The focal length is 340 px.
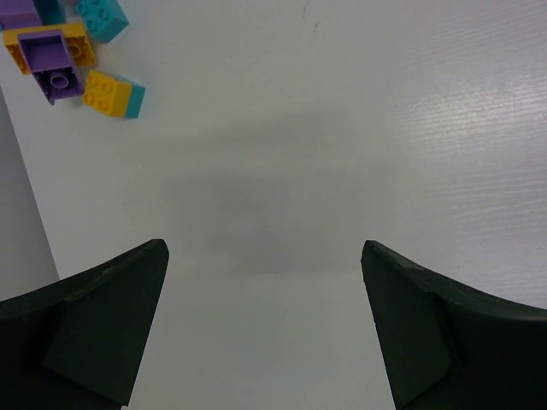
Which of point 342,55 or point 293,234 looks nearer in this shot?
point 342,55

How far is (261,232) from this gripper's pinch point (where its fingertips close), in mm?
169

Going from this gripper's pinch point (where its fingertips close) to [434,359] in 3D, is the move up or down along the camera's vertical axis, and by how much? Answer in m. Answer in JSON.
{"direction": "down", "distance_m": 0.020}

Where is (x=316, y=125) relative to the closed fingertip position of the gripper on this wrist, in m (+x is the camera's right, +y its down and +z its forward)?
(0.040, -0.087, 0.133)

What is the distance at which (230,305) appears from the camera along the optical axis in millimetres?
346

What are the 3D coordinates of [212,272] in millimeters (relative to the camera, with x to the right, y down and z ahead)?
(-65, 65, 344)

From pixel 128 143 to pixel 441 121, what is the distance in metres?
0.291

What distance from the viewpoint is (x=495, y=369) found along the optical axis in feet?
0.197

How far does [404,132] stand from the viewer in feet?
0.865

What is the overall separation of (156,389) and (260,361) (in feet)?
0.497

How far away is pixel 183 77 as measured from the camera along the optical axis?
0.307m

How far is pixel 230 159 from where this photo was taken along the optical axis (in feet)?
1.021

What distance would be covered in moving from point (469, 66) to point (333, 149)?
0.115m

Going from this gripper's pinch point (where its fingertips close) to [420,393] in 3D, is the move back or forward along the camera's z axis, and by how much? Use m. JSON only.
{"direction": "back", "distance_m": 0.060}

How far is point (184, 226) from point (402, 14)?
267mm

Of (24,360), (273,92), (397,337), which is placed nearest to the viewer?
(24,360)

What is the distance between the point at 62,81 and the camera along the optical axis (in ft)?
0.944

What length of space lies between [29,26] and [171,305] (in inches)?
11.56

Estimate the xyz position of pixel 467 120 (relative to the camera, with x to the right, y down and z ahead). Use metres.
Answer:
(0.144, -0.067, 0.249)

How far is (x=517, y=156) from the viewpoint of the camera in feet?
0.802

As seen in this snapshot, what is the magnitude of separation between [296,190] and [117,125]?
7.76 inches

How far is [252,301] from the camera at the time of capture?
13.29 inches

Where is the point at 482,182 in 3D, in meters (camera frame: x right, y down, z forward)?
(0.159, -0.021, 0.255)

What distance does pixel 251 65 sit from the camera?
0.287 meters

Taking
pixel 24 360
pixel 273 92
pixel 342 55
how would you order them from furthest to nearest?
pixel 273 92 → pixel 342 55 → pixel 24 360

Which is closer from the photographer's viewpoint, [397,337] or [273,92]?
[397,337]

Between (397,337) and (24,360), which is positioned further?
(397,337)
